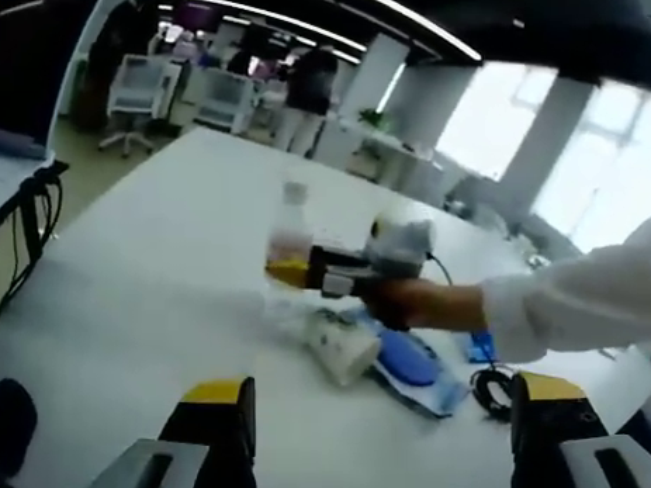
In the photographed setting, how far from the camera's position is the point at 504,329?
0.955 feet

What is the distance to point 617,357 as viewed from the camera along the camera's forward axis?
2.303 ft

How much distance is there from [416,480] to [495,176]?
11.500ft

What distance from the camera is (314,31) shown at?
480.5cm

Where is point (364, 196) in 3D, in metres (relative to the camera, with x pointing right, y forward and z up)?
(0.135, 1.022, 0.166)

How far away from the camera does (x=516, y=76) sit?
288.9 cm

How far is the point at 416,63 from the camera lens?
5331mm

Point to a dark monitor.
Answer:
(14, 89)

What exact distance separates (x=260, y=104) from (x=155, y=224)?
9.927 feet

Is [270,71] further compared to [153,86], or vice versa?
[270,71]

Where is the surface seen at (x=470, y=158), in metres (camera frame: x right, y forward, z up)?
(1.873, 3.486, 1.159)

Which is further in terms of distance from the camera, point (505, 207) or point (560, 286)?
point (505, 207)

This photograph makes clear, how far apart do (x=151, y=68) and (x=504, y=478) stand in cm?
314.3

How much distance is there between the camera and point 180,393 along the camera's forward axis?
244mm

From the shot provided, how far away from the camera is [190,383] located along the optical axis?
258 millimetres

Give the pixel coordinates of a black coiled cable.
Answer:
(495, 393)

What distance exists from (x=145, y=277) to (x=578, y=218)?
2928mm

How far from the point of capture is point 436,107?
4502 millimetres

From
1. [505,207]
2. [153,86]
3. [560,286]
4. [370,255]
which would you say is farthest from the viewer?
[505,207]
